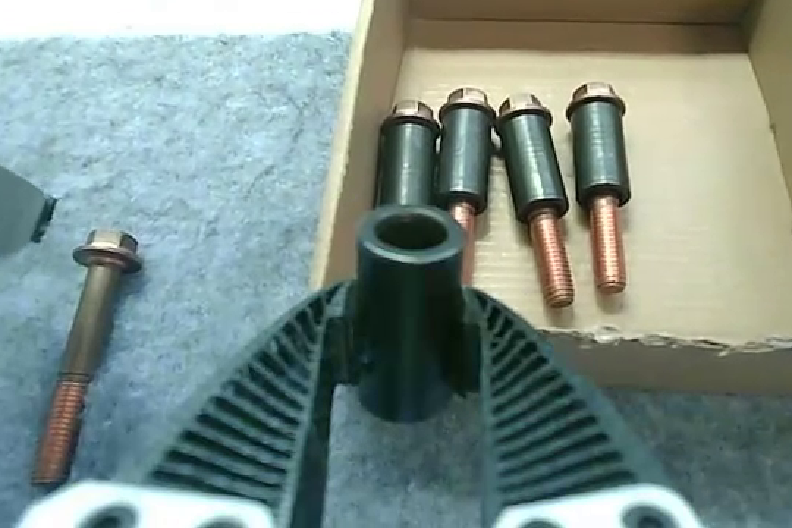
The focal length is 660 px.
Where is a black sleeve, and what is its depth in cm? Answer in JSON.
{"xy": [408, 266], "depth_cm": 10.4}
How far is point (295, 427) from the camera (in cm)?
8.9
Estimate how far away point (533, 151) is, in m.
0.22
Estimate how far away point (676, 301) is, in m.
0.21
